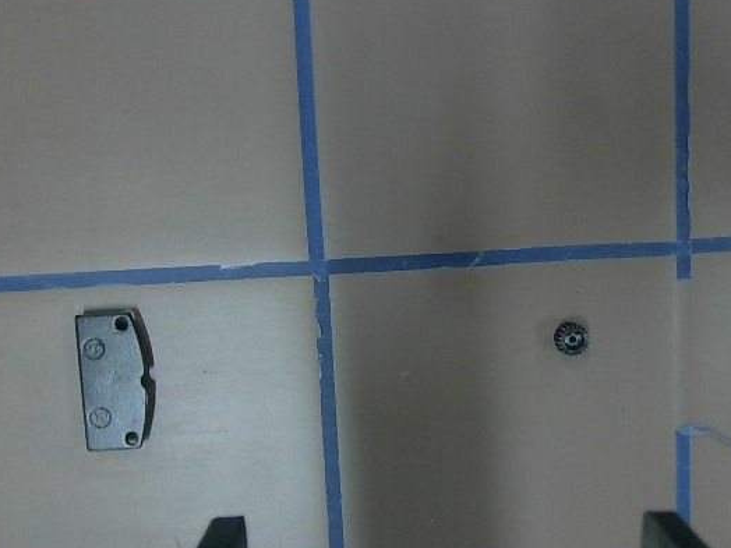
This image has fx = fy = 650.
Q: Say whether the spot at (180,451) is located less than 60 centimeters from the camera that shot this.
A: Yes
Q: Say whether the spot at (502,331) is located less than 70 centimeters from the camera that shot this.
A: Yes
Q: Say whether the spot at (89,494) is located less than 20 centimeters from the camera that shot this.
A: No
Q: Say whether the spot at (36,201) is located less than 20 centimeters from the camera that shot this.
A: No
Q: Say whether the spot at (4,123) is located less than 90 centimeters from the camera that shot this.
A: Yes
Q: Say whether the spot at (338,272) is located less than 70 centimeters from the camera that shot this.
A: Yes
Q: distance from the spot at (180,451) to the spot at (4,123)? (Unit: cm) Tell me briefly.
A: The real-world distance between the spot at (180,451) and the spot at (4,123) is approximately 23.6 centimeters.
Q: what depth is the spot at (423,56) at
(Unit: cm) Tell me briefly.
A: Relative to the camera, the spot at (423,56) sits at a depth of 41.6 centimeters.
